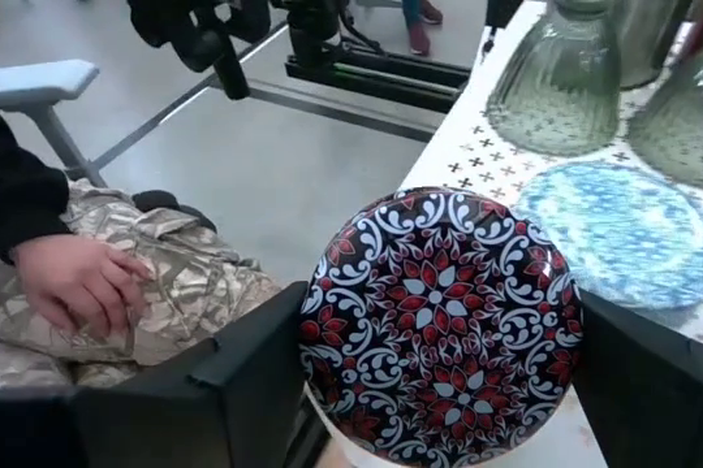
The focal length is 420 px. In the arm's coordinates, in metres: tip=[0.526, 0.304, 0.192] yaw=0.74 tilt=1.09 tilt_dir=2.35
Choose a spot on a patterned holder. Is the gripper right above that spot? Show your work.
Patterned holder: pixel (439, 319)
Spot straight below the gripper: (440, 304)
Error right in the image ≈ -0.001 m
Error up in the image ≈ -0.014 m
Image right, in the arm's axes = (cos(yaw), sin(yaw)) = (cos(0.74), sin(0.74)) = (0.738, 0.674)
Image up, in the arm's axes = (-sin(yaw), cos(yaw)) = (-0.674, 0.738)
Move = error right · image right + error up · image up = -0.001 · (0.738, 0.674) + (-0.014) · (-0.674, 0.738) = (0.009, -0.011) m
Target = tip + move = (0.526, 0.304) + (0.009, -0.011) = (0.535, 0.293) m
Distance to move = √(0.009² + (-0.011)²) = 0.014 m
Lined up (within 0.02 m)? 0.014 < 0.02, so yes
